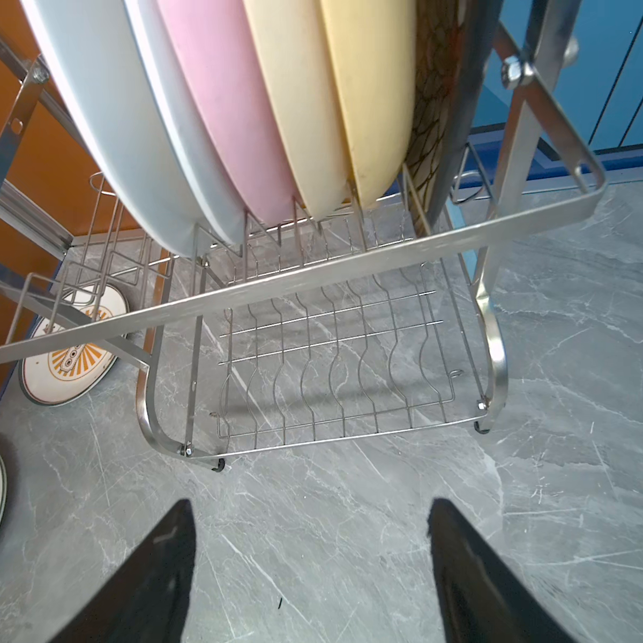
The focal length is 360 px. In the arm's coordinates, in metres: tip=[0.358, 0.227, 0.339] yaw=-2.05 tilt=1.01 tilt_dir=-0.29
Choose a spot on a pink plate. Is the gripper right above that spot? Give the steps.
Pink plate: at (207, 28)
Where the gripper would land: (399, 524)
Offset right in the image ≈ -0.006 m
Offset up in the image ≈ 0.103 m
Image right, in the arm's axes = (cos(yaw), sin(yaw)) = (cos(-2.05), sin(-2.05)) = (-0.461, -0.887)
Image up, in the arm's axes = (-sin(yaw), cos(yaw)) = (0.887, -0.461)
Move = offset right · image right + offset up · image up = -0.006 · (-0.461, -0.887) + 0.103 · (0.887, -0.461) = (0.094, -0.042) m
New position = tip + move = (0.358, 0.227) + (0.094, -0.042) = (0.452, 0.185) m
Length of the move = √(0.094² + (-0.042)²) = 0.103 m
Lined up (within 0.02 m)? 0.103 ≥ 0.02, so no
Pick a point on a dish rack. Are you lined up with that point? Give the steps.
Dish rack: at (282, 293)
Where the gripper would land: (399, 524)
Offset right in the image ≈ -0.010 m
Offset up in the image ≈ 0.070 m
Image right, in the arm's axes = (cos(yaw), sin(yaw)) = (cos(-2.05), sin(-2.05)) = (-0.461, -0.887)
Image up, in the arm's axes = (-sin(yaw), cos(yaw)) = (0.887, -0.461)
Move = offset right · image right + offset up · image up = -0.010 · (-0.461, -0.887) + 0.070 · (0.887, -0.461) = (0.067, -0.023) m
New position = tip + move = (0.358, 0.227) + (0.067, -0.023) = (0.425, 0.204) m
Length of the move = √(0.067² + (-0.023)²) = 0.071 m
Lined up (within 0.02 m)? 0.071 ≥ 0.02, so no
